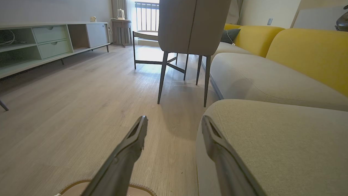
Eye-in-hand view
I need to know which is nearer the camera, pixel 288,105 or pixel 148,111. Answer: pixel 288,105
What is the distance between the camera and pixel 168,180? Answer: 57.6 cm
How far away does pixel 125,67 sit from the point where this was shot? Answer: 192.5 cm
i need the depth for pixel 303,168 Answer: 24.7 cm
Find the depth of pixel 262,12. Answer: 233.8 cm
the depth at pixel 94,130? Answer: 82.0 cm
